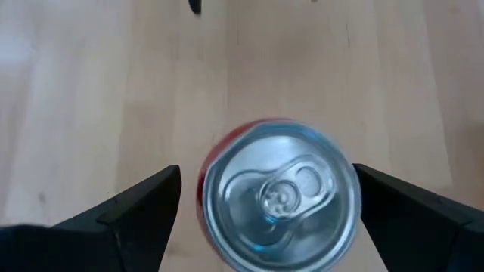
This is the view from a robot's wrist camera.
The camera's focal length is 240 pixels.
### How far is the can displaced sideways from the gripper fingers? Use inches. Digits only. Count right as positive.
0.1

